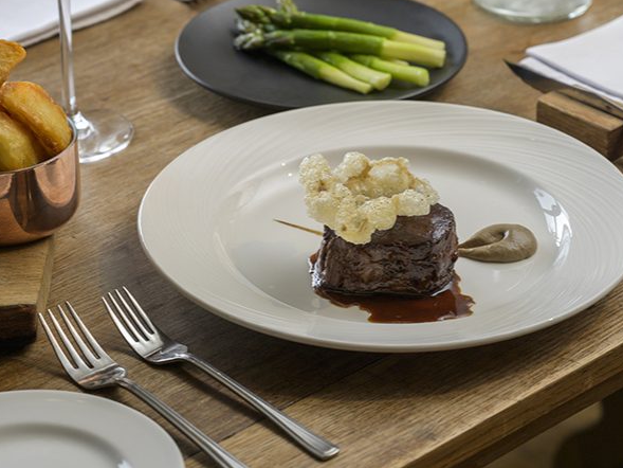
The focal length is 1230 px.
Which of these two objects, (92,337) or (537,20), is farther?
(537,20)

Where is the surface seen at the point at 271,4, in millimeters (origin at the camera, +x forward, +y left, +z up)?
(1401, 46, 262)

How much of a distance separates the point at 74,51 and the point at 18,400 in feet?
2.11

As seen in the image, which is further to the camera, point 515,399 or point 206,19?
point 206,19

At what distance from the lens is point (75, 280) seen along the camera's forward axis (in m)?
0.98

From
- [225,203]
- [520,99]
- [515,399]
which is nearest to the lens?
[515,399]

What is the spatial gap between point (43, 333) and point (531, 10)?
747 millimetres

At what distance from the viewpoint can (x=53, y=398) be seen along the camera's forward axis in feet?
2.65

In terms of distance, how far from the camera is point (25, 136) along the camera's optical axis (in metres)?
0.94

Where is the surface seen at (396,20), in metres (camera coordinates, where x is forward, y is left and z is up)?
(1.37, -0.09, 0.24)

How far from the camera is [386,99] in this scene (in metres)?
1.21

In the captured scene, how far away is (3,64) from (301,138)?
11.2 inches

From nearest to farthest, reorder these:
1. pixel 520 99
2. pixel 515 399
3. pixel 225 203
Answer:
pixel 515 399, pixel 225 203, pixel 520 99

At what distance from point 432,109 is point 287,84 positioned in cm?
18

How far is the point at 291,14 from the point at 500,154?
353 mm

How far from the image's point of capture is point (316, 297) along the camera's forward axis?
924 millimetres

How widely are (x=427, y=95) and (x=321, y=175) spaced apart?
0.37 meters

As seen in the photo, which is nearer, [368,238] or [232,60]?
[368,238]

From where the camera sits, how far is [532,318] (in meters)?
0.86

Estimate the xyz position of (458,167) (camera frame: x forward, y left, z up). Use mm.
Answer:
(1085, -130, 58)

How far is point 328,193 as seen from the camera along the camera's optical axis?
2.93ft

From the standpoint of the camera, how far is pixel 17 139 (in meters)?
0.93

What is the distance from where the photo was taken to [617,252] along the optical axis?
36.7 inches
